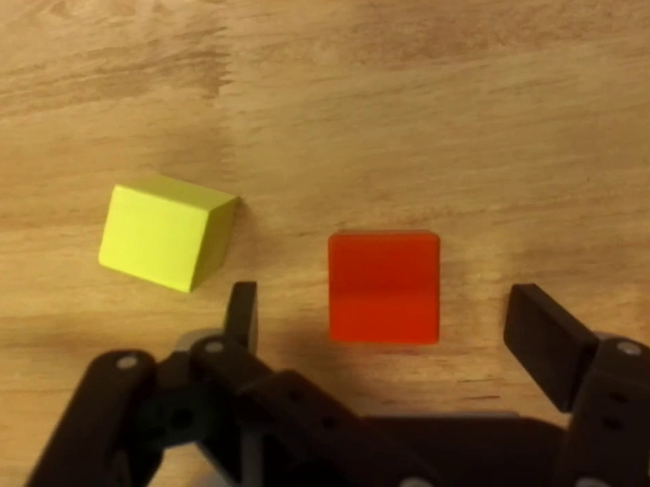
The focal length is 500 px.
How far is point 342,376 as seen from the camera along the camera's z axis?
0.594 feet

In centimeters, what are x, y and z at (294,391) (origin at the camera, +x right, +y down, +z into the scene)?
(-0.6, 2.8, 9.3)

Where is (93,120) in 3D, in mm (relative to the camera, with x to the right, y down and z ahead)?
(-90, -48, 187)

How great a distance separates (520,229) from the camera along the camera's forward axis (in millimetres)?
170

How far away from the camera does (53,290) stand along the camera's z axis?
0.19 m

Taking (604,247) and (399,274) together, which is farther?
(604,247)

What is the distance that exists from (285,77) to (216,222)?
0.06 metres

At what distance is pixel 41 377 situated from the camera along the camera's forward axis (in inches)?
7.79

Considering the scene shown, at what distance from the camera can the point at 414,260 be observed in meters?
0.14

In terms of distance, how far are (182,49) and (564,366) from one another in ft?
0.53

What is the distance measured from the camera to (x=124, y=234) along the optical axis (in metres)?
0.16

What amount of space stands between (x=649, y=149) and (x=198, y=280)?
0.15m

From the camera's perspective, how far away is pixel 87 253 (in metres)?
0.19

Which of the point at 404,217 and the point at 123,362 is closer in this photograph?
the point at 123,362

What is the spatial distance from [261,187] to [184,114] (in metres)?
0.04

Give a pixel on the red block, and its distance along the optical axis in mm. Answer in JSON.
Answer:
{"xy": [384, 290], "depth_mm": 147}

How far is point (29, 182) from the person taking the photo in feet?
0.63

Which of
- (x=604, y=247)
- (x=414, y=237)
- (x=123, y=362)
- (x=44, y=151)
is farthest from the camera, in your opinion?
(x=44, y=151)
